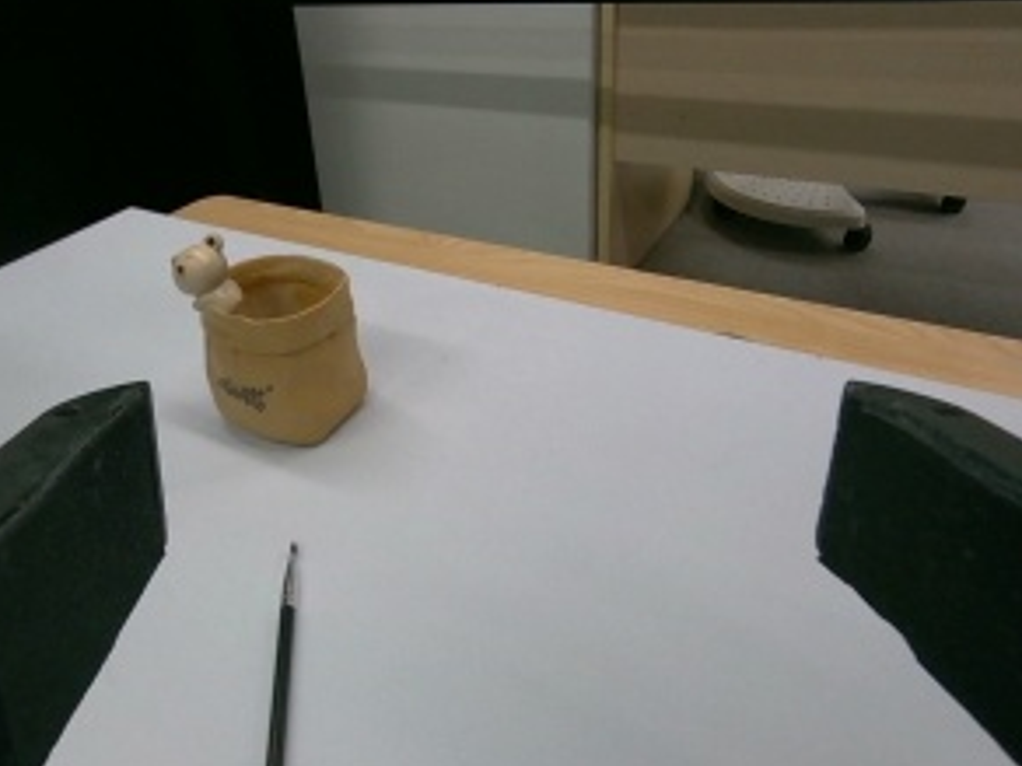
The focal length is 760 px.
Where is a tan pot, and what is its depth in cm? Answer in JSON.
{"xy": [285, 372], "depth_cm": 36.8}
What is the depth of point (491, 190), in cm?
166.9
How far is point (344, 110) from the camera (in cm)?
172.0
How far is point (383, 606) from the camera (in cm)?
30.3
